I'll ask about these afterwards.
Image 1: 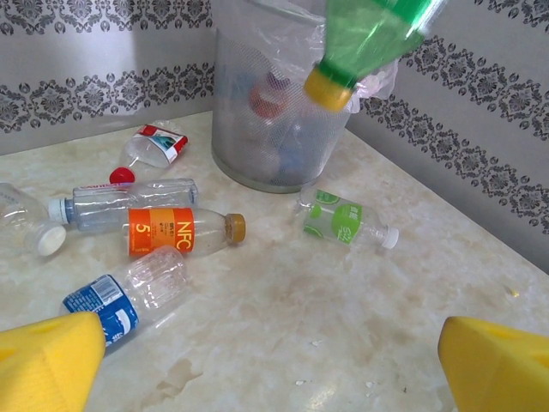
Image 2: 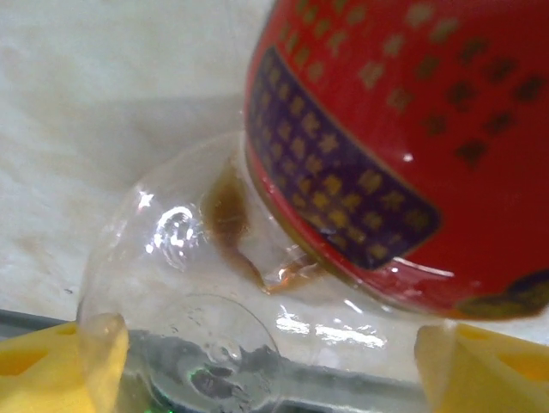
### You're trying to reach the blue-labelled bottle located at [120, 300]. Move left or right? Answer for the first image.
left

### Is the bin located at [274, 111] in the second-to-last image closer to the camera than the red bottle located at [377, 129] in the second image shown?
no

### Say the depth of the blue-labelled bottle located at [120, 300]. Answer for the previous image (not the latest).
323 millimetres

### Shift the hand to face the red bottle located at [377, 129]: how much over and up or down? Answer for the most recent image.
right 19 millimetres; up 58 millimetres

